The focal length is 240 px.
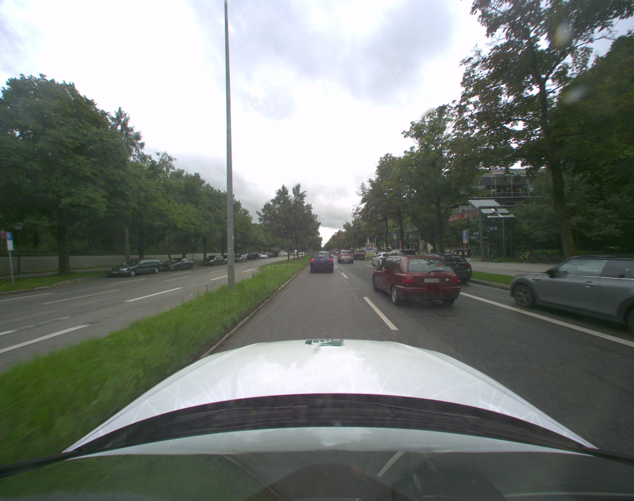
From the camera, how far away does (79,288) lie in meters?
12.8

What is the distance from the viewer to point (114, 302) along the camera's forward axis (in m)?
7.81

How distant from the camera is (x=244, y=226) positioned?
4726cm

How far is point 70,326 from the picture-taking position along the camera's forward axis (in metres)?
5.18

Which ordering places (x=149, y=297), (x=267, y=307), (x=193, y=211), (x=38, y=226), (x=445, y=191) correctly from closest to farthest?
(x=267, y=307) < (x=149, y=297) < (x=445, y=191) < (x=193, y=211) < (x=38, y=226)

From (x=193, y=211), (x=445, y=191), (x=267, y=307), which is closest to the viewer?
(x=267, y=307)

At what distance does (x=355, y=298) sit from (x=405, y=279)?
6.93 ft

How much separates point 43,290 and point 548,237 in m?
33.6

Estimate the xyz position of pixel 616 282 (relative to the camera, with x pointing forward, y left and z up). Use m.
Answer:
(4.38, -5.44, -0.61)

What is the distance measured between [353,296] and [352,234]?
42004 millimetres

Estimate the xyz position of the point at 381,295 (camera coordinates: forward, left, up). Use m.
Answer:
(7.87, -2.01, -1.53)

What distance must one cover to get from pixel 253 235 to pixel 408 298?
55035mm

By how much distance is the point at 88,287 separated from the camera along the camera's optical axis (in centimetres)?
1297

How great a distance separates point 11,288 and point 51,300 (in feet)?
21.8

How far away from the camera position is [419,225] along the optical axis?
52989 millimetres

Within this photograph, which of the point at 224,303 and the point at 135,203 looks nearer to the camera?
the point at 224,303

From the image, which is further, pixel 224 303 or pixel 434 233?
pixel 434 233

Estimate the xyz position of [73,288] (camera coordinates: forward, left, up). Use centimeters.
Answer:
(1275, 1335, -211)

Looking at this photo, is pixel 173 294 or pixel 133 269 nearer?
pixel 173 294

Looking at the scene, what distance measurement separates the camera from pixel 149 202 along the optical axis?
2267 cm

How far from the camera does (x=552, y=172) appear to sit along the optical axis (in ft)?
27.1

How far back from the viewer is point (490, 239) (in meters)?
23.6

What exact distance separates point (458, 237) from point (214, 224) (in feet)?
163
